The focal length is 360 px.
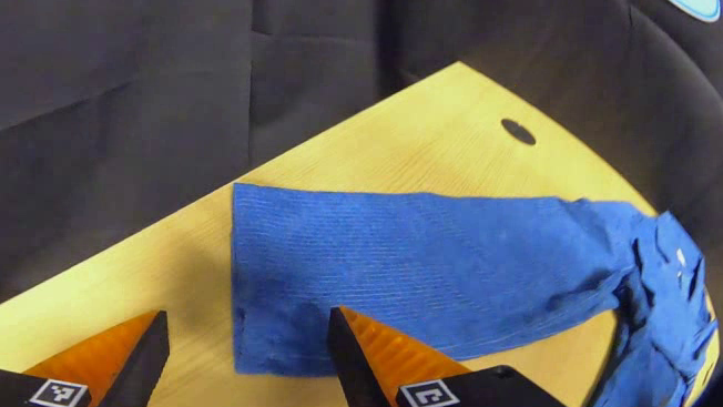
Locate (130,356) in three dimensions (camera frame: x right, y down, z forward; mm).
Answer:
(-70, 59, 86)

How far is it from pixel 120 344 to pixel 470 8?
0.56m

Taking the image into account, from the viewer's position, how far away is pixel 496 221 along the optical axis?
271 mm

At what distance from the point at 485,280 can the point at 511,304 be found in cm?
2.9

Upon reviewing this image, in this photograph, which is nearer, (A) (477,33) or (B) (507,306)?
(B) (507,306)

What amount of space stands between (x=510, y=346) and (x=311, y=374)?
0.419 ft

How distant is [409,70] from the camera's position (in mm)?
571

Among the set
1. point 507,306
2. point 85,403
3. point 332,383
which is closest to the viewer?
point 85,403

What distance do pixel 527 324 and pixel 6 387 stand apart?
0.27 metres

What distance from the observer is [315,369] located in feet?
0.53

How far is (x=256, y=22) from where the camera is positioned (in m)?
0.47

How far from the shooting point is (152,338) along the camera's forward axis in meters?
0.11

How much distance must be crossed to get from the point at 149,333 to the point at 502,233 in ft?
0.81

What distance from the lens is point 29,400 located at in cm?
4.2

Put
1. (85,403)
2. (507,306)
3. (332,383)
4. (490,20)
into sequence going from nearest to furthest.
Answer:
1. (85,403)
2. (332,383)
3. (507,306)
4. (490,20)

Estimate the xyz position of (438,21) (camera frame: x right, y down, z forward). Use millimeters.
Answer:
(141, -306, 475)

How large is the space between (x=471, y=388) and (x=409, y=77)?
1.925ft

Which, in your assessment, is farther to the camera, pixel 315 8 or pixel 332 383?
pixel 315 8

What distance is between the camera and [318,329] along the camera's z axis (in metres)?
0.18

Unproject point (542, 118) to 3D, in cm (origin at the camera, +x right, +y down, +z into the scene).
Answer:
(27.9, -13.3, 46.4)

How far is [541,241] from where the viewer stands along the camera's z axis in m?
0.27

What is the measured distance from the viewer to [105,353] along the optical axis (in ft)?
0.27

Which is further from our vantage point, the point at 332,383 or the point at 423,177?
the point at 423,177
